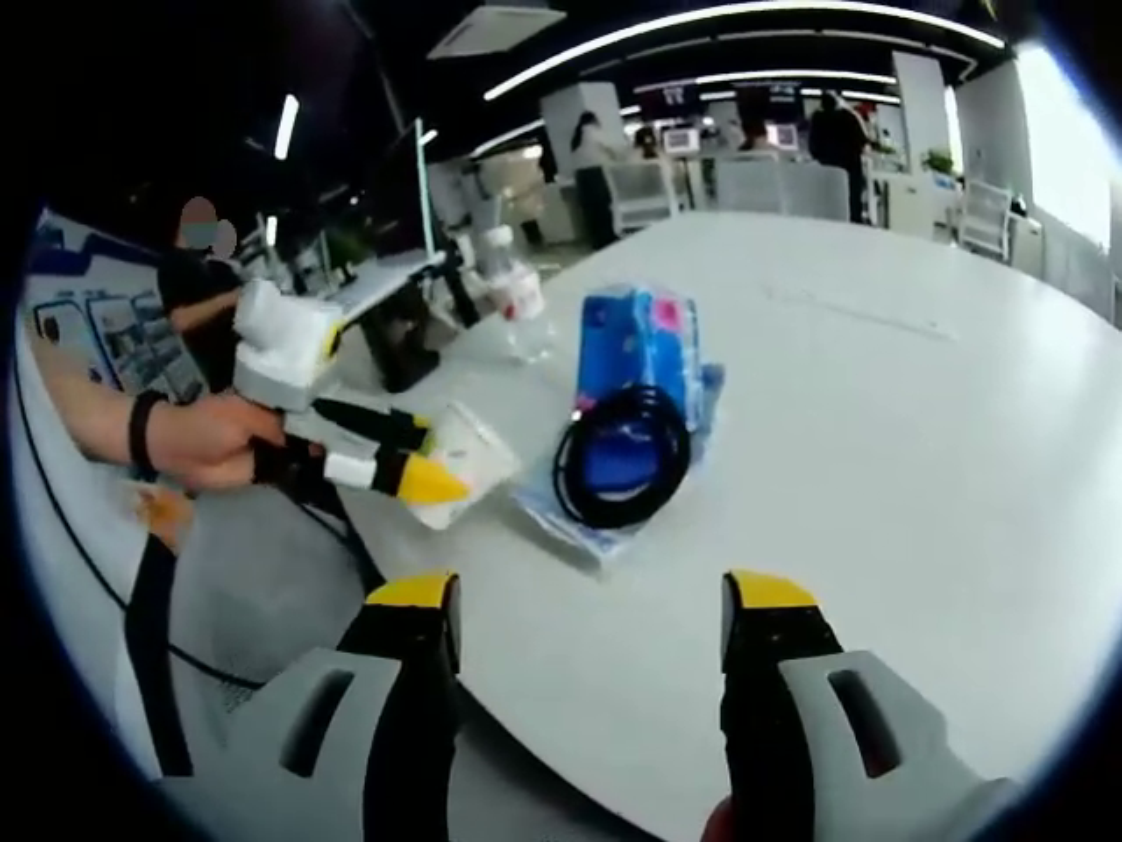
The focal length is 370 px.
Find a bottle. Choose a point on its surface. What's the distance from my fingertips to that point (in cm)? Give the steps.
Where the fingertips would meet: at (610, 560), depth ≈ 12.8 cm
Bottle: at (512, 279), depth ≈ 41.2 cm
Forward = object depth − fingertip depth = 41.2 − 12.8 = 28.4 cm
Right of the fingertips ≈ -8.8 cm
Down from the fingertips ≈ -20.5 cm
Total distance = √(forward² + right² + down²) = √(28.4² + (-8.8)² + (-20.5)²) = 36.1 cm
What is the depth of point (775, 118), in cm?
209.5
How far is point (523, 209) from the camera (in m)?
4.27
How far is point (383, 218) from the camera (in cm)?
62.1
